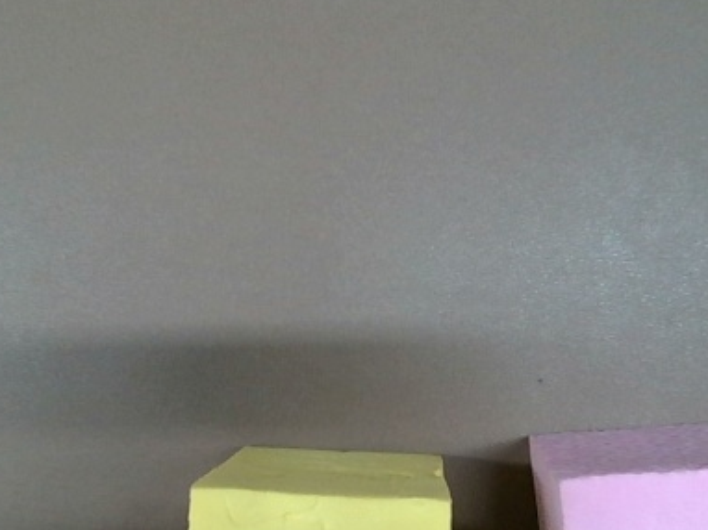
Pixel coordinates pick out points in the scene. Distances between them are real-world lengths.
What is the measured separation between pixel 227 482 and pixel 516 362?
96 mm

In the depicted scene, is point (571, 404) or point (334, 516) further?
point (571, 404)

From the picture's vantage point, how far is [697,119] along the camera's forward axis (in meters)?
0.218

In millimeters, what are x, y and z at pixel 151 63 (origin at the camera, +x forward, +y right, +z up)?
(240, -66, 66)

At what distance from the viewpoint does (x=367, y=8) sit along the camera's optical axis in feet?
0.764

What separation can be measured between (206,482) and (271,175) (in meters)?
0.102

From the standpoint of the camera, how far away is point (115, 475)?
9.08 inches

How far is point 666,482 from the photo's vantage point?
0.156 m

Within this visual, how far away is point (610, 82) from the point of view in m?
0.222

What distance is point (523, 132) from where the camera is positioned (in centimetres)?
22.4

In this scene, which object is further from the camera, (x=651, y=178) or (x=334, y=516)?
(x=651, y=178)

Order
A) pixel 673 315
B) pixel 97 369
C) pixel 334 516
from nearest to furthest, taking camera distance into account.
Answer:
pixel 334 516, pixel 673 315, pixel 97 369

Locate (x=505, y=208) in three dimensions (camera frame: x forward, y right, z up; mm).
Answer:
(223, 47, 17)

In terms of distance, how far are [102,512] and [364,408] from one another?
3.66 inches

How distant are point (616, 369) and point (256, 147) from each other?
132 mm

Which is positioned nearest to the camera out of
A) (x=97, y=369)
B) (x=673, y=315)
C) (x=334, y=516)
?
(x=334, y=516)

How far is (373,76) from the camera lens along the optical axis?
0.758 feet

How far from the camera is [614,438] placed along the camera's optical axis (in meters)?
0.203

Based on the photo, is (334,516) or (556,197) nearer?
(334,516)

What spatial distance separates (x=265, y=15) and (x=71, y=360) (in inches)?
5.08

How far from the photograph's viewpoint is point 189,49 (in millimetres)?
239

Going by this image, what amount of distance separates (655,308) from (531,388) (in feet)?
0.145

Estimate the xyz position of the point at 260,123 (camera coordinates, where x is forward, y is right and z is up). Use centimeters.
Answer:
(23.4, -3.0, 4.5)
